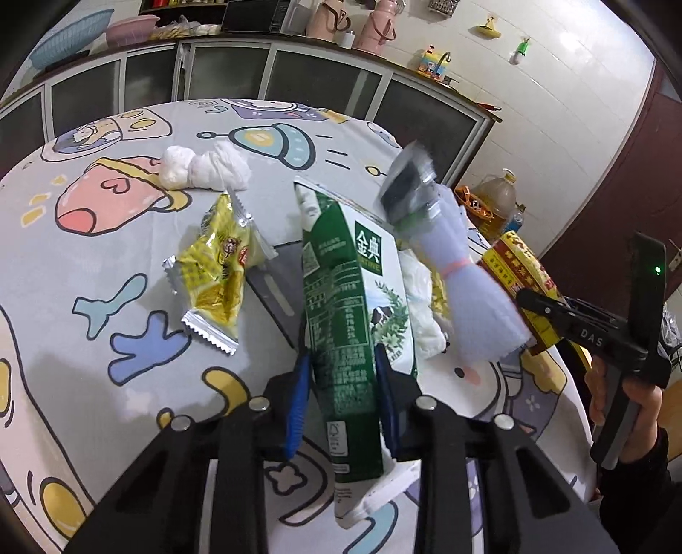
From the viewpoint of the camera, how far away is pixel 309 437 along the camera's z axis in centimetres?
12.2

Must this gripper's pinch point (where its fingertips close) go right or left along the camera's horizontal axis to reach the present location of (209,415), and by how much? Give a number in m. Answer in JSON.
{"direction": "left", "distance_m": 0.066}

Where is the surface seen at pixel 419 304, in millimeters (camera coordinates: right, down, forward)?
(51, 9, 167)

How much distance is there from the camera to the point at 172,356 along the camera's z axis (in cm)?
12.1

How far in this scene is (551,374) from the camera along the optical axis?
21.1cm

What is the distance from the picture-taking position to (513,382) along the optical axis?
191mm

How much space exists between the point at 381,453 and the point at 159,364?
0.12 metres

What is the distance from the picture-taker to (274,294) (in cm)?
17.3

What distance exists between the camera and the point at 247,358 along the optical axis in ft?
0.46

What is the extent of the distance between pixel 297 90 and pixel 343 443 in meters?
1.37

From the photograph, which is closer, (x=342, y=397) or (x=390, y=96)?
(x=342, y=397)

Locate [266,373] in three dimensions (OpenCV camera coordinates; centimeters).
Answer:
(-4.2, 4.6, 13.7)

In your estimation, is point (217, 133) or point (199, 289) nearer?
point (199, 289)

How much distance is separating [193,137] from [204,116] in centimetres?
9.7

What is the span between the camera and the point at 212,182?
0.667 ft

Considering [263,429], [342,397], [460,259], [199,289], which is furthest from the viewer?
[460,259]

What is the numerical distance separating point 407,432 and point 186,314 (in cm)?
12.2

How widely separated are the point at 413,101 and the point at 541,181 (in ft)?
3.98

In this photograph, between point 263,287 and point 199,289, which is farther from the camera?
point 263,287

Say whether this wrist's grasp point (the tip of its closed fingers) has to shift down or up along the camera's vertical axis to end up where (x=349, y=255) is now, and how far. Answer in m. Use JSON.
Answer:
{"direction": "up", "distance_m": 0.051}

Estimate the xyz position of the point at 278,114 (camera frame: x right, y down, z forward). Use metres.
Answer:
(-0.116, -0.329, 0.399)

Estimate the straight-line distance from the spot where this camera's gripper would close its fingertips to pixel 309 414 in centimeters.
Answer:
3.7

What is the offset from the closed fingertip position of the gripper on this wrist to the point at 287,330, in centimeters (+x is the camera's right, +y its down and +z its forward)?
(-3.3, -1.0, 2.9)

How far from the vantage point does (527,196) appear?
1472 mm

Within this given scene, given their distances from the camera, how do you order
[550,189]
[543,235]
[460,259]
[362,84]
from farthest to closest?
[543,235], [550,189], [362,84], [460,259]

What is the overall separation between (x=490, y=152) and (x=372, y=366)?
6.136 ft

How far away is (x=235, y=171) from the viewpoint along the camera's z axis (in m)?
0.20
